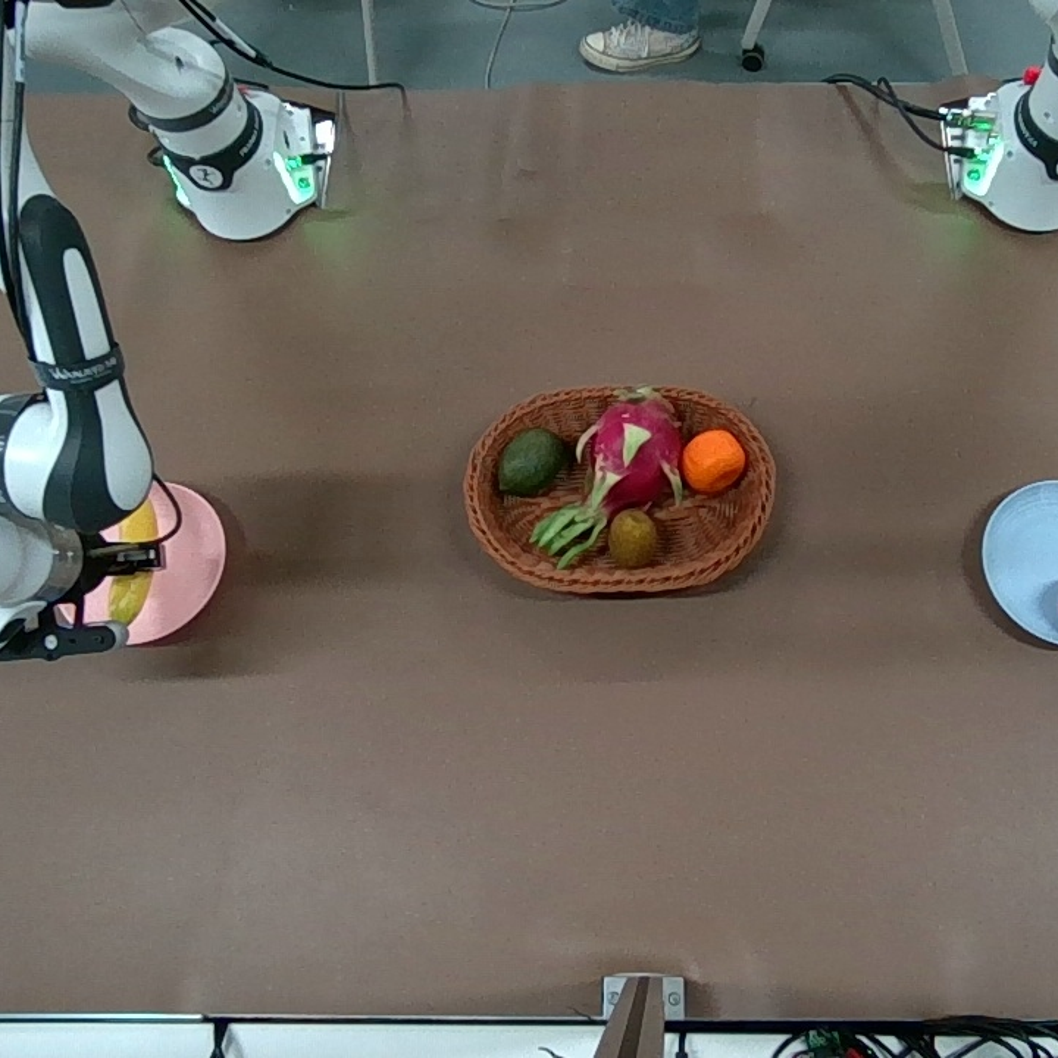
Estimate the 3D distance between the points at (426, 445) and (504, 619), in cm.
24.3
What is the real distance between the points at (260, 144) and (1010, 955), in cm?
125.5
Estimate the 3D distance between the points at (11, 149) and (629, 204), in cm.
77.2
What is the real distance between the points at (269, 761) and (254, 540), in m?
0.263
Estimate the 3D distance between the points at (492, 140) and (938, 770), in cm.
100.4
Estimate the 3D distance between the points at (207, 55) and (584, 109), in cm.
48.9
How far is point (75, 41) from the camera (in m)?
0.973
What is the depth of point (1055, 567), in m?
1.105
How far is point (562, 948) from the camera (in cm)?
98.0
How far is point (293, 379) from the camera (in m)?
1.218
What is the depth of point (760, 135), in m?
1.327
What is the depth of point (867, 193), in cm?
130.6
